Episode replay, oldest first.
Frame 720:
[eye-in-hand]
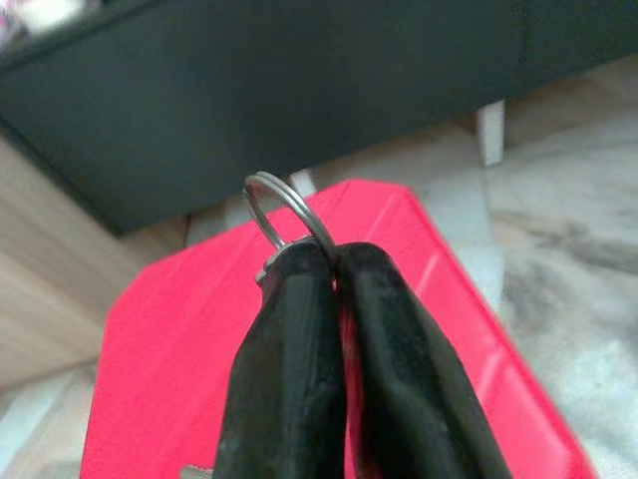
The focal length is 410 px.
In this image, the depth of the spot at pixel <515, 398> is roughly 19 cm.
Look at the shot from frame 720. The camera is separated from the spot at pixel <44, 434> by 81 cm.
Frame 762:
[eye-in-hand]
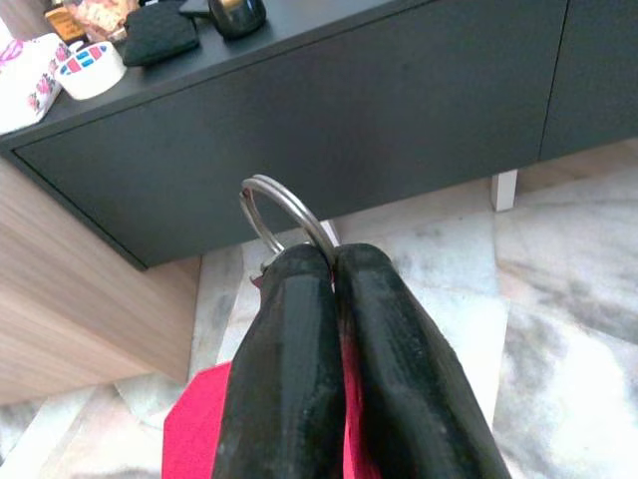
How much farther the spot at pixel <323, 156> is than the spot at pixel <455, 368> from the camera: 57 cm.
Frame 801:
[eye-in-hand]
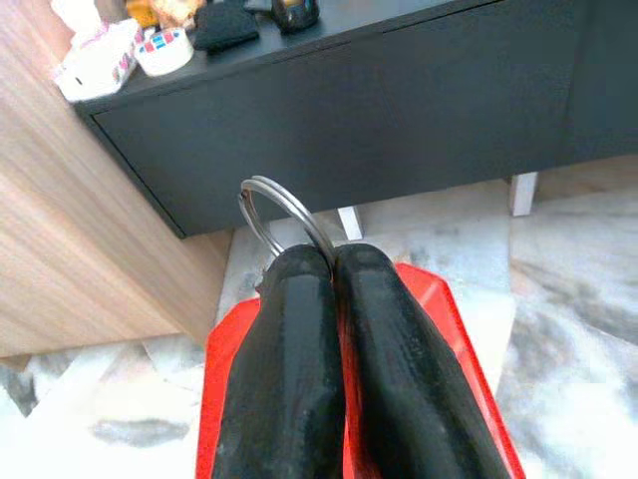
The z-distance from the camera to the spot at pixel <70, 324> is 85 cm.
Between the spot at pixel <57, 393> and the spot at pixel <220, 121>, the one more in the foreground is the spot at pixel <220, 121>.
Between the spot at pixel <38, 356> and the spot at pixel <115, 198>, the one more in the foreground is the spot at pixel <115, 198>.
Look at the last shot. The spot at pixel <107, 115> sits 65 cm from the camera.
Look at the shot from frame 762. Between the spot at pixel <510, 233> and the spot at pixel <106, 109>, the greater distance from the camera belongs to the spot at pixel <510, 233>.
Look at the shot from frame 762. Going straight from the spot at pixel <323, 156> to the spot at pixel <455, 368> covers 58 cm.
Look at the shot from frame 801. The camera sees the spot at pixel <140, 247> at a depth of 76 cm.
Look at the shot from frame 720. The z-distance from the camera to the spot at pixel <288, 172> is 71 cm.
